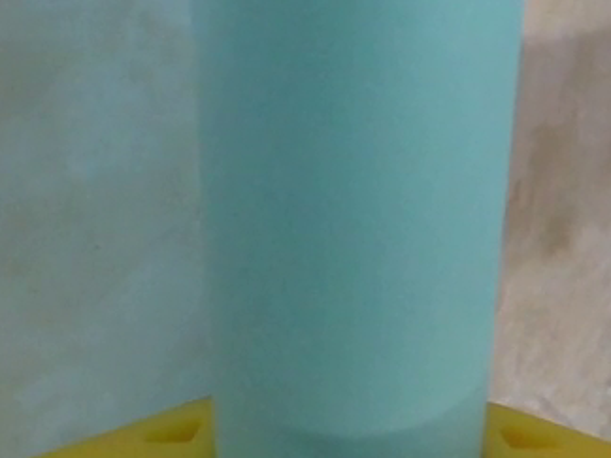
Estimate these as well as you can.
Of the point at [100, 342] and the point at [25, 21], which sits deeper in the scene?
Answer:
The point at [100, 342]
Of the point at [100, 287] and the point at [604, 21], which sits deeper in the scene?
Answer:
The point at [604, 21]
Of the point at [255, 244] and the point at [17, 42], which sits deeper in the scene?
Answer:
The point at [17, 42]
